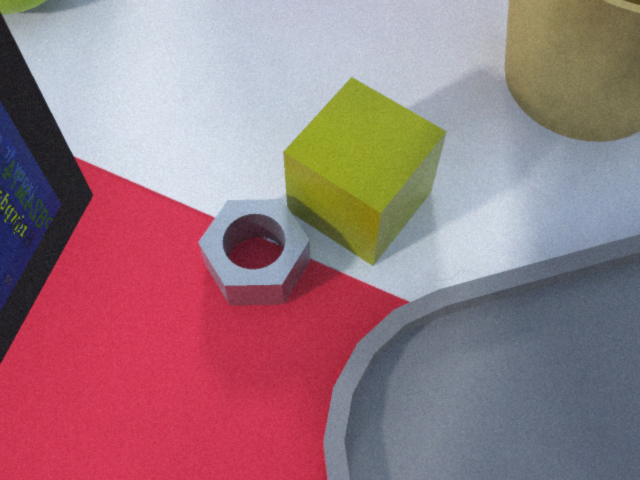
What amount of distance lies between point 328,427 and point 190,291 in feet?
0.231

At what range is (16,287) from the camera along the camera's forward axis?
0.147 metres

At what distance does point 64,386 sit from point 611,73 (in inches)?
8.08

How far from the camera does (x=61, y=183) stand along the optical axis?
5.99 inches

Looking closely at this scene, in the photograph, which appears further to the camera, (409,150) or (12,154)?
(409,150)

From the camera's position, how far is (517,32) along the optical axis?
27.1cm

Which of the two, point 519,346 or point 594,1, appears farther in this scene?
point 519,346

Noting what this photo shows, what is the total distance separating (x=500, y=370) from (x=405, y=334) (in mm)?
33

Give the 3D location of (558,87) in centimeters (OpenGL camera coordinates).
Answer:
(8.4, 5.4, -26.9)

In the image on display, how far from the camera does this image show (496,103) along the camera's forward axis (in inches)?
11.88

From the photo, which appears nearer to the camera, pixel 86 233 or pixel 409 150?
pixel 409 150

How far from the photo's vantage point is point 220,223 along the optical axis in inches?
10.12

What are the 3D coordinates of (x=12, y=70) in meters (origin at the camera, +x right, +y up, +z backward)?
(-0.051, 0.028, -0.126)

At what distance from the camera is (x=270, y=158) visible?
290 millimetres

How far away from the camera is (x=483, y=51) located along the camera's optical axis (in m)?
0.314

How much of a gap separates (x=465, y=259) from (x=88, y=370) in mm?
134

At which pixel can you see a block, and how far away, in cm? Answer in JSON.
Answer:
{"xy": [362, 169], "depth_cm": 24.2}

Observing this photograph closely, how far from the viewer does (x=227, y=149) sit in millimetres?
291
